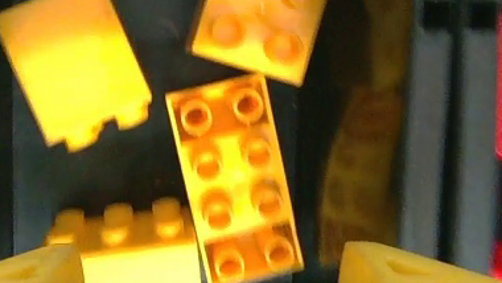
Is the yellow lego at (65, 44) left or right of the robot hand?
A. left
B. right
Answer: A. left
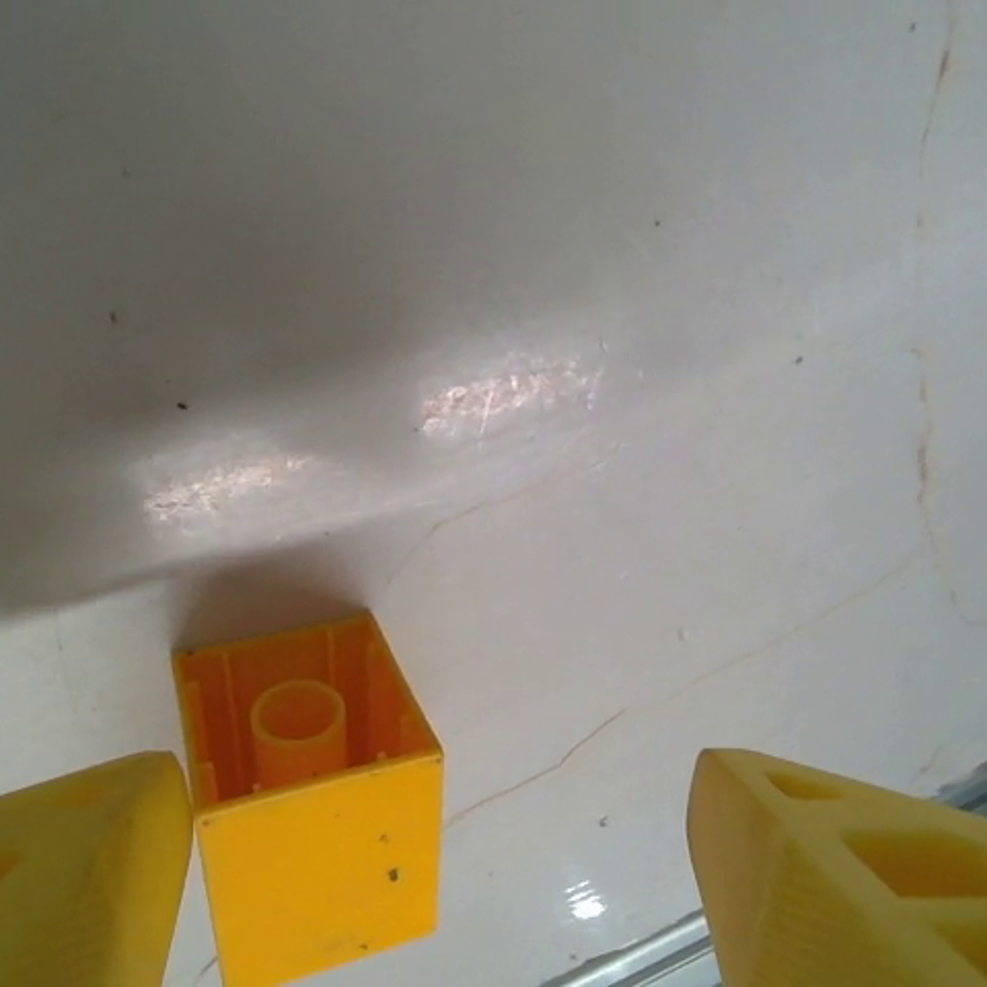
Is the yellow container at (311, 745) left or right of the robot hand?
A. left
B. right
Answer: A. left
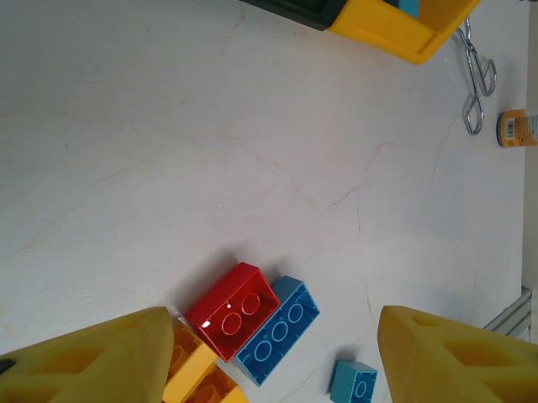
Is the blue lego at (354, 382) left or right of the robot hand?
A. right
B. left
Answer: A. right
